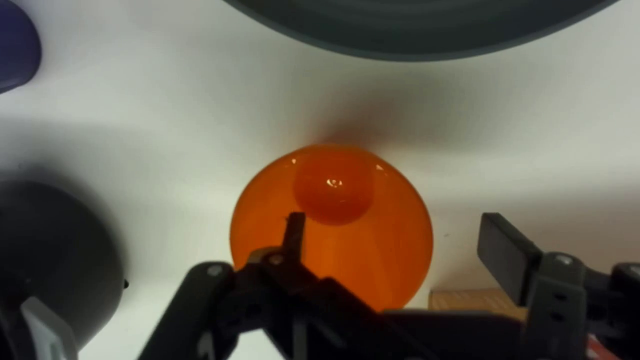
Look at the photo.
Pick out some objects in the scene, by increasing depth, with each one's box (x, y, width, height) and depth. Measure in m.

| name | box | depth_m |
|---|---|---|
| black round container | [225, 0, 392, 61] | 0.150 |
| black round container | [0, 182, 124, 177] | 0.185 |
| wooden block | [428, 288, 98, 32] | 0.216 |

